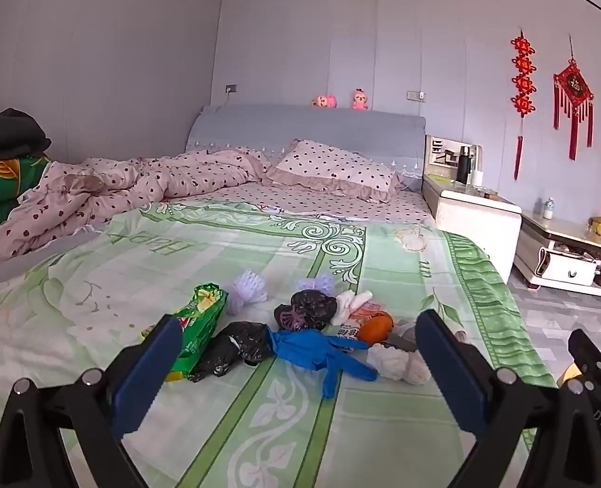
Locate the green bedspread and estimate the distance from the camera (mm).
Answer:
(251, 408), 255 mm

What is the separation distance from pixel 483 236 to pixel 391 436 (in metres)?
1.231

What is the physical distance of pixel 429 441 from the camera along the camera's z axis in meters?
0.206

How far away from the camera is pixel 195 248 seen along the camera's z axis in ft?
2.125

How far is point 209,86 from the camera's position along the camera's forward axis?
96.70 inches

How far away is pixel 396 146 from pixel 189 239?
1709 mm

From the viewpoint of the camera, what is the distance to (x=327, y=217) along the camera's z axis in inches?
46.53

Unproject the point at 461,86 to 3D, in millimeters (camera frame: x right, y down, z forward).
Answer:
(1343, -1290, 1851)

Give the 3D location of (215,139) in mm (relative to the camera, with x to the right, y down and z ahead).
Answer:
(-720, -883, 2259)

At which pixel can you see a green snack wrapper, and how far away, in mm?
(199,328), 294 mm

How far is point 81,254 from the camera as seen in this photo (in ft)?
1.785

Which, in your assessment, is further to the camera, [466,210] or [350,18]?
[350,18]

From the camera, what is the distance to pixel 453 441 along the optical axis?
0.653 ft

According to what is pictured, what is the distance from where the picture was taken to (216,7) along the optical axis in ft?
6.899

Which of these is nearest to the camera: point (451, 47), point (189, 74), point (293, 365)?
point (293, 365)

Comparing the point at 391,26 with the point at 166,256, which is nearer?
the point at 166,256

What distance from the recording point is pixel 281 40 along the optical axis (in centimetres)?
216.4

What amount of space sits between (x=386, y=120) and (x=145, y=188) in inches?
68.77

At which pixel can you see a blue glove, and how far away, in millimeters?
(316,352), 326 millimeters

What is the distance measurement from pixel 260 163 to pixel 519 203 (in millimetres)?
2195
